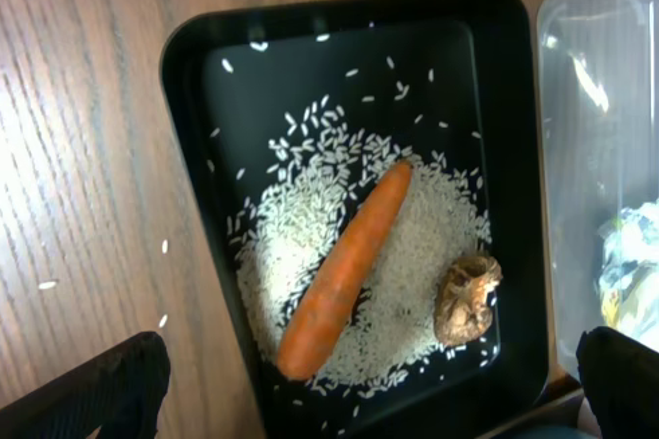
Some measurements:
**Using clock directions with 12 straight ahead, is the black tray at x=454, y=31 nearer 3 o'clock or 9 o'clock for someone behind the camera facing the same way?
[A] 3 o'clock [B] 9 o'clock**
A

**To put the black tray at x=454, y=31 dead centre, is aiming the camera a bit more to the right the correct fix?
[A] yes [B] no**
A

